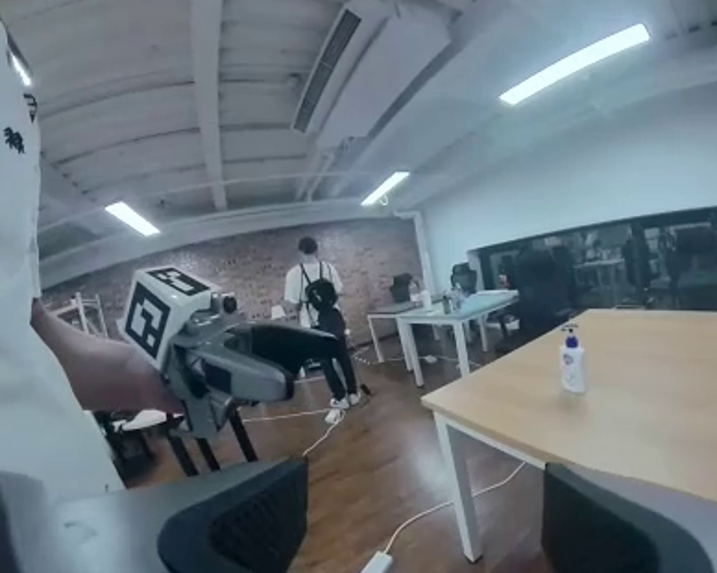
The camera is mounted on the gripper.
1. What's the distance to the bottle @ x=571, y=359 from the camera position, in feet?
The bottle @ x=571, y=359 lies at roughly 1.3 feet from the camera.
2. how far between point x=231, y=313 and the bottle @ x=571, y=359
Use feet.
The actual distance between point x=231, y=313 and the bottle @ x=571, y=359 is close to 1.8 feet.
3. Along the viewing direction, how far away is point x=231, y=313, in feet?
From where the picture was taken, point x=231, y=313 is about 0.9 feet away.
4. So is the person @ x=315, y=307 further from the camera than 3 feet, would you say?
yes
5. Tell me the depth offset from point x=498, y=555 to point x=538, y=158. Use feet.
From the viewpoint, point x=538, y=158 is farther than point x=498, y=555 by approximately 5.8 feet.
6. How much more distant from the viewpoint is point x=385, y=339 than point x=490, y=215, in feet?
The distance from the camera to point x=385, y=339 exceeds that to point x=490, y=215 by 2.5 feet.
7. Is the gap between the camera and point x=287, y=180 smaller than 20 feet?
yes
